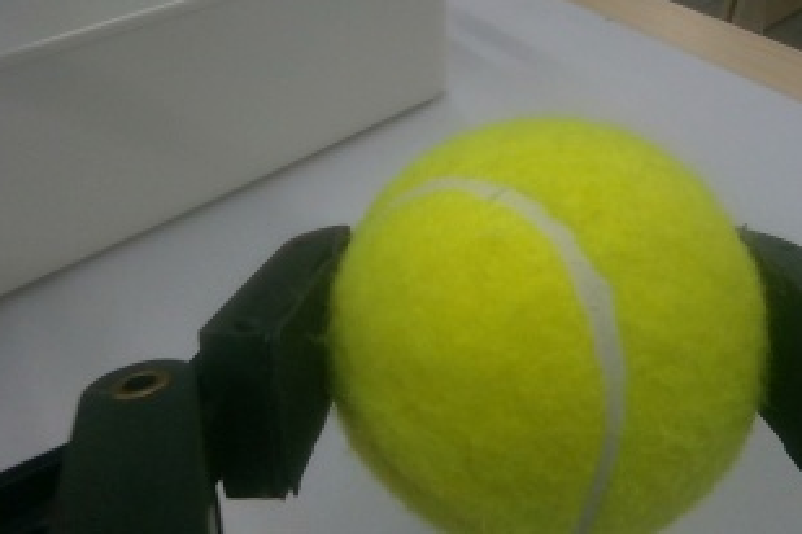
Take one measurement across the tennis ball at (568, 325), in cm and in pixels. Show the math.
Real size ≈ 6.0 cm
Opposite edges: (330, 325), (764, 325)
Size in the image = 764 - 330 = 434 px
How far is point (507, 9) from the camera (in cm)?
40.9
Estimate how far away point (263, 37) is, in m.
0.235
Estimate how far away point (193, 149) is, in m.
0.242
